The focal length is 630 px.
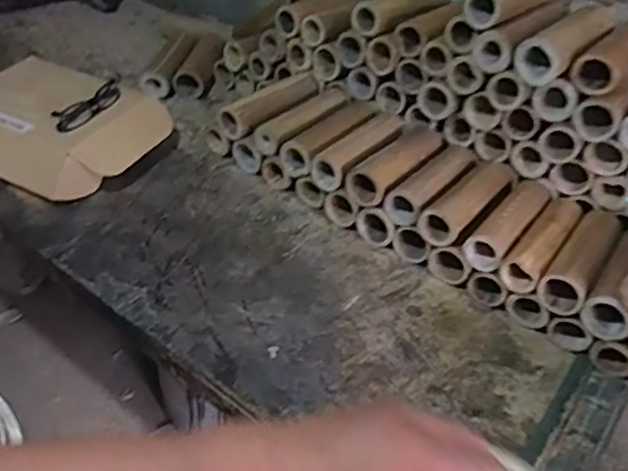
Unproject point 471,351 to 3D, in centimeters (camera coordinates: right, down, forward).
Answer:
(18.9, 13.9, 77.0)

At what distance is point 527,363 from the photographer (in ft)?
2.509

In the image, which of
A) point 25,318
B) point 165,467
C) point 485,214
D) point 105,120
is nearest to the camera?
point 165,467

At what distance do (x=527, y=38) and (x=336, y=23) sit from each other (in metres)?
0.363

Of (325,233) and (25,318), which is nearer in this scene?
(325,233)

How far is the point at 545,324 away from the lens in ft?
2.616

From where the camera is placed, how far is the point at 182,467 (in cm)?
35.7

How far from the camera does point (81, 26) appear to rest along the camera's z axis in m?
1.353

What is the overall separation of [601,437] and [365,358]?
25.8 centimetres

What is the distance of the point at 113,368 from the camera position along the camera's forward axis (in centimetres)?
135.2

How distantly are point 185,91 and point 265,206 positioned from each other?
344mm

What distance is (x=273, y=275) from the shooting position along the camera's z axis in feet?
2.751

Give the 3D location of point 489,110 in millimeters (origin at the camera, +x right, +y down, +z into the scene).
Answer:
(243, -174, 890)

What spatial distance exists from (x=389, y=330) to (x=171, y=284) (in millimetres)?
282

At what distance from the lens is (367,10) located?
95.0cm

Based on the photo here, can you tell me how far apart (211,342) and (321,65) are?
0.534 m

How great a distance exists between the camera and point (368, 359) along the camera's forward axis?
2.429ft

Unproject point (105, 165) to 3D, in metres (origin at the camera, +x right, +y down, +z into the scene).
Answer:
(-0.310, -0.104, 0.926)

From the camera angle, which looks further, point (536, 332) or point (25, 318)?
point (25, 318)

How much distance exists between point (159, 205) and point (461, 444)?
2.234 ft

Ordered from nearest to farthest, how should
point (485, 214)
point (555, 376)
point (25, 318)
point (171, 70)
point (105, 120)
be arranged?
point (555, 376) → point (485, 214) → point (105, 120) → point (171, 70) → point (25, 318)

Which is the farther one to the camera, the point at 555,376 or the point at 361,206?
the point at 361,206

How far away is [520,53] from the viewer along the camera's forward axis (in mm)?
813
